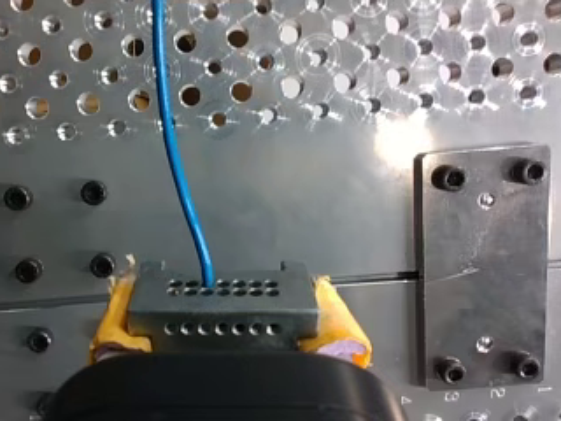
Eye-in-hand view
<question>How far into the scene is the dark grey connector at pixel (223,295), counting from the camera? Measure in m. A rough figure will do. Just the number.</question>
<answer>0.12</answer>
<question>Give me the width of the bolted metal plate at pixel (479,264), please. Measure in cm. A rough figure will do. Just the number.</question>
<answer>5</answer>
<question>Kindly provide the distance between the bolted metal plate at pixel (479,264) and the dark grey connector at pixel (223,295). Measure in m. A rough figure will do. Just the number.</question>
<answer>0.14</answer>
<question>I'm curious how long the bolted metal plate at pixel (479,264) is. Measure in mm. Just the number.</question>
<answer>100</answer>
